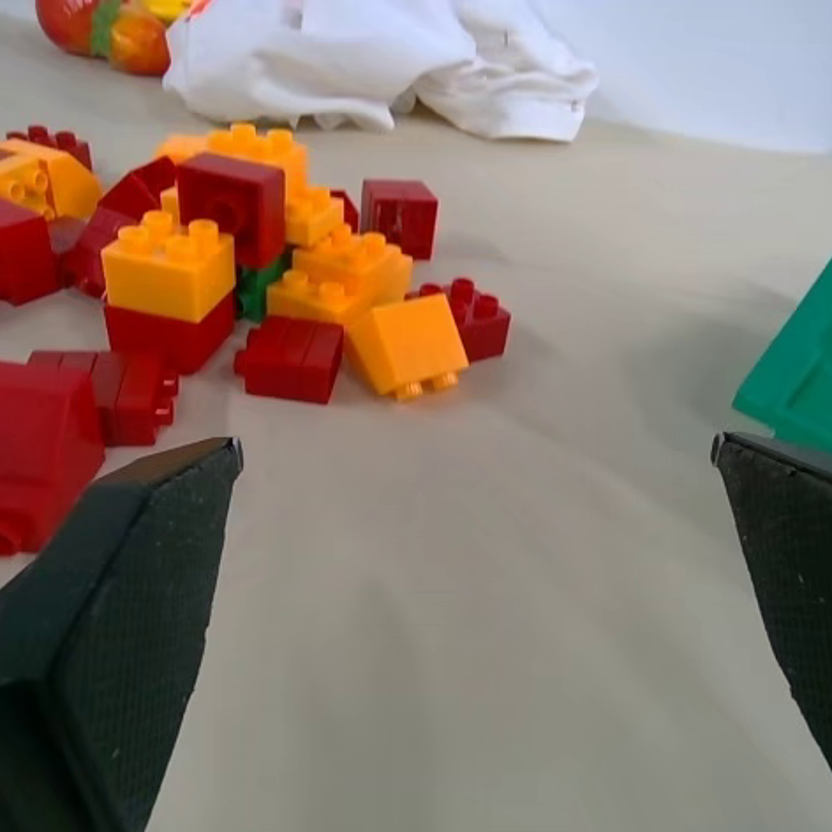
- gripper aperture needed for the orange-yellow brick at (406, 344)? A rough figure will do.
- 4 cm.
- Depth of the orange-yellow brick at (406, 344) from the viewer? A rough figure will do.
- 24 cm.
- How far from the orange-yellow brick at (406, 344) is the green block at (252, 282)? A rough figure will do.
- 6 cm.
